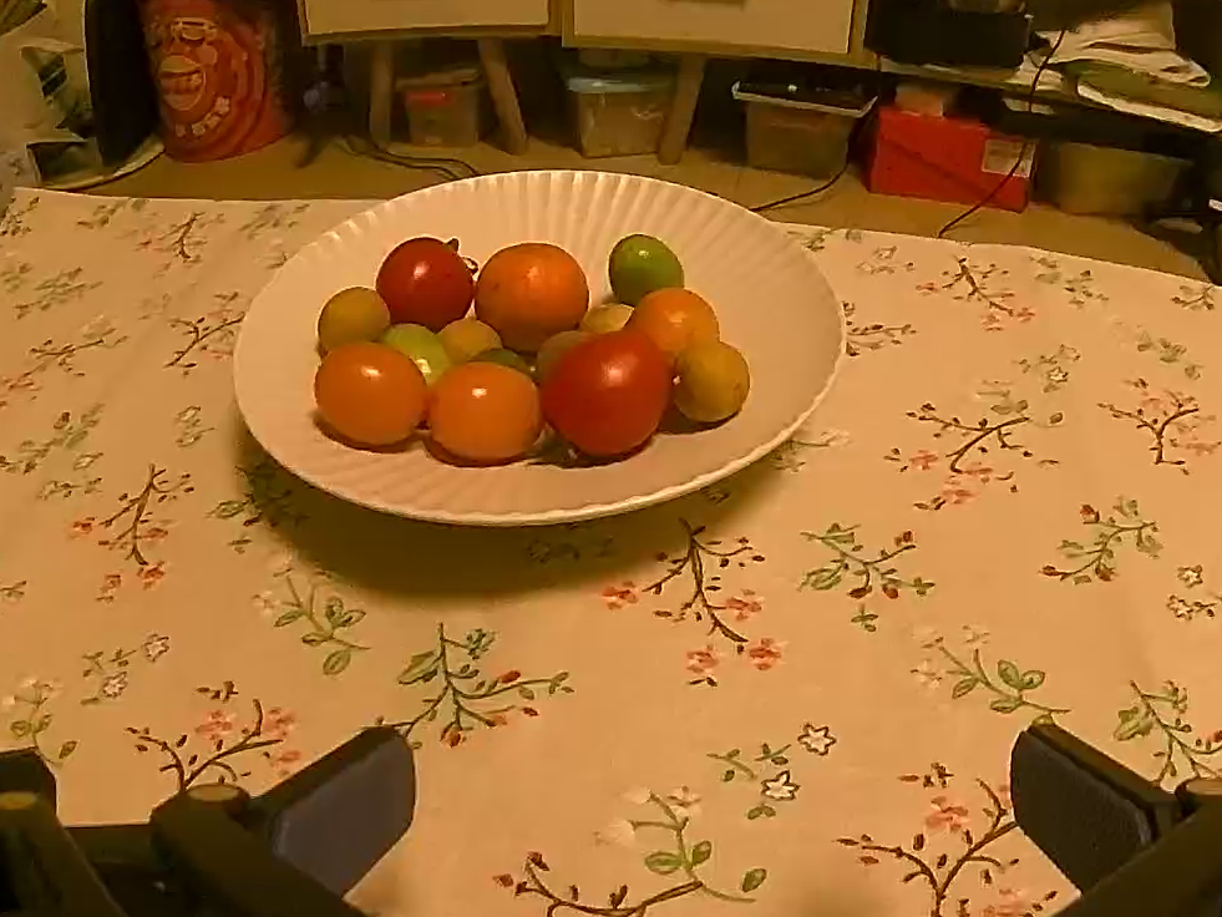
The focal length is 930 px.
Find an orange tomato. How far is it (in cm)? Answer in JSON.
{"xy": [530, 289], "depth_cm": 31.8}
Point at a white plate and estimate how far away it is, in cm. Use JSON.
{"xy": [779, 305], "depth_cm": 33.1}
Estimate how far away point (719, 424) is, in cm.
28.9
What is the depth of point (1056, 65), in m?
1.04
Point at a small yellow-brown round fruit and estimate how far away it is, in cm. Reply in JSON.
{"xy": [709, 390], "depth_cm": 27.8}
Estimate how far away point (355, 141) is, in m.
1.29
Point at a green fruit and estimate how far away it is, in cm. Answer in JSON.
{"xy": [640, 267], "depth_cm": 32.5}
